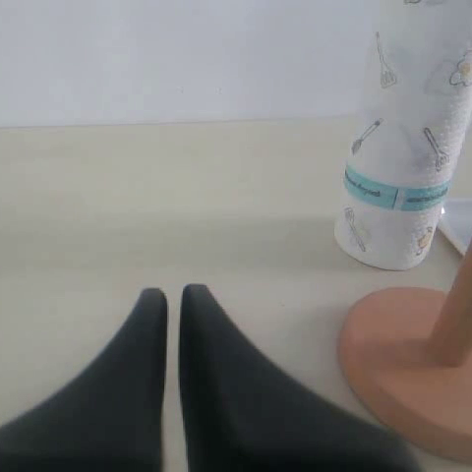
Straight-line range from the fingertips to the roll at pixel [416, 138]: 30.4 cm.
